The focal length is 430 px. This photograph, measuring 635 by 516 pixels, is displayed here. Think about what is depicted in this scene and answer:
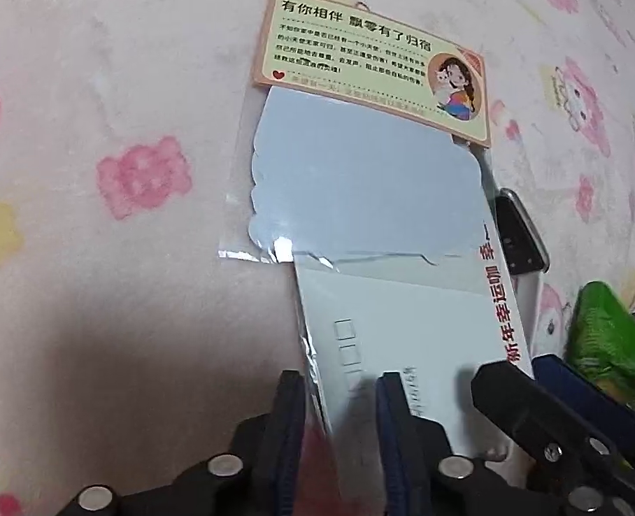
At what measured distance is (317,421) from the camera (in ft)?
0.429

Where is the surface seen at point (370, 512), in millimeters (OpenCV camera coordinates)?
(18, 92, 136)

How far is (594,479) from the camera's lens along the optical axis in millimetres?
81

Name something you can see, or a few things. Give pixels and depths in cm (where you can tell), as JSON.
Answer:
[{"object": "white box", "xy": [408, 330], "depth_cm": 13.7}, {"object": "clear packet", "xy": [366, 183]}, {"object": "pink blanket", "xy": [59, 99], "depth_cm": 10.8}, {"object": "green packet", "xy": [625, 358], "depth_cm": 17.5}]

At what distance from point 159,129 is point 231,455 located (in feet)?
0.317

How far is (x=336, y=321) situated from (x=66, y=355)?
3.20 inches

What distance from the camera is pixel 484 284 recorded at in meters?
0.151

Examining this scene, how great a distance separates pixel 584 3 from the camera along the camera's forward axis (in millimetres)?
360

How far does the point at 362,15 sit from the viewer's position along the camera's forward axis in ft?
0.546

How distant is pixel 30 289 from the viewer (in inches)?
3.80

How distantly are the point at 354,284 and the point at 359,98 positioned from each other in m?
0.069

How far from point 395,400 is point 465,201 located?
8.9cm

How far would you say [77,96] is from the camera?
11.1 centimetres

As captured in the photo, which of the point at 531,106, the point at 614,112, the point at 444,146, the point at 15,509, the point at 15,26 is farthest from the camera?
the point at 614,112

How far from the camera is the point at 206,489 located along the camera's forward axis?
0.227ft

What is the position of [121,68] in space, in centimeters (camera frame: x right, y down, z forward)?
(-6.4, -6.2, 12.0)

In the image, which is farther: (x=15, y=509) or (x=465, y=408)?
(x=465, y=408)

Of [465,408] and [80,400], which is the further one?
[465,408]
